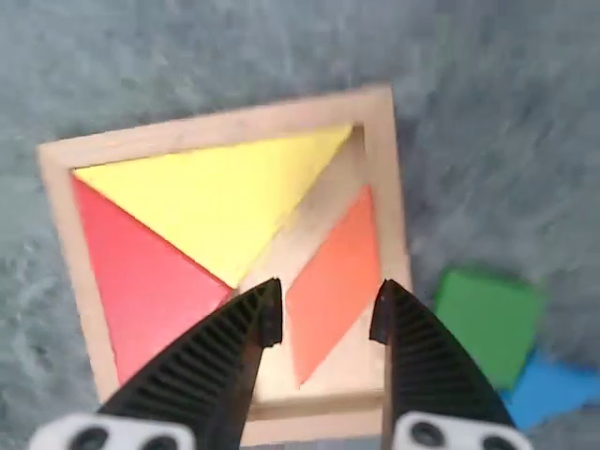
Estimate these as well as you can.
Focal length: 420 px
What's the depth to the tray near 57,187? 151 millimetres
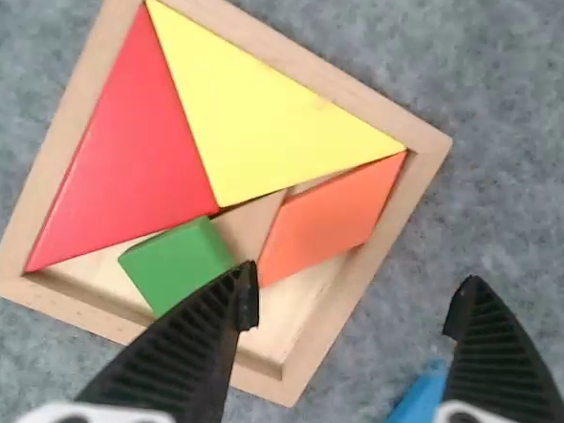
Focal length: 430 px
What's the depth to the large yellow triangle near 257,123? 144 millimetres
